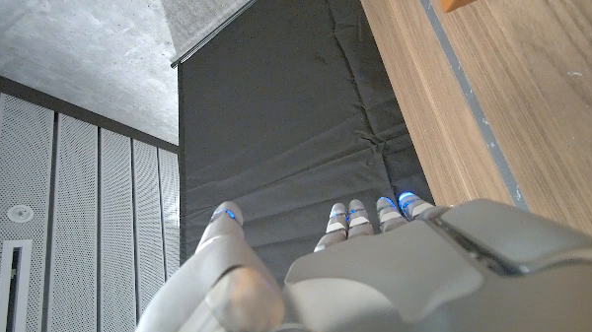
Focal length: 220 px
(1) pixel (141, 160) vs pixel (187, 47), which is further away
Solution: Pixel (141, 160).
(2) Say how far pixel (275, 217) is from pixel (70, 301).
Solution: About 1.152 m.
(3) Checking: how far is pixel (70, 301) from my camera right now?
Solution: About 1.024 m.
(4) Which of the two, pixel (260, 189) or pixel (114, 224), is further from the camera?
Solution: Pixel (114, 224).
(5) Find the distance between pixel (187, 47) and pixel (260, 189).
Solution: About 0.817 m.
